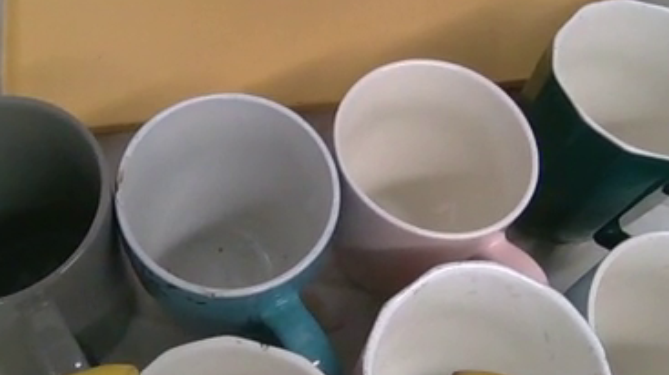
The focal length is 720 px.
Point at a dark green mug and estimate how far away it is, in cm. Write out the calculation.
Position in the image: (637, 99)
Edge pixels: (635, 207), (640, 1)
Apparent size = √((640 − 635)² + (207 − 1)²) = 206 px
Physical size ≈ 9.1 cm
Depth = focal length × physical size ÷ apparent size = 720 × 9.1 ÷ 206 = 31.8 cm
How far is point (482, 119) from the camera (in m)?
0.303
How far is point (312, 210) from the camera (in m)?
0.284
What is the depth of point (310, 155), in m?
0.277
